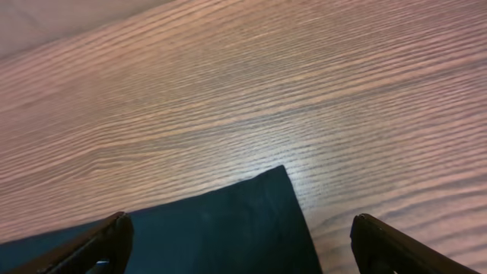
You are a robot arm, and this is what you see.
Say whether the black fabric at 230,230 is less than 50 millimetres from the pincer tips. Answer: No
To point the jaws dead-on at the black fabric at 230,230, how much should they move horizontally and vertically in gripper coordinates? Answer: Left: 8 millimetres and down: 73 millimetres
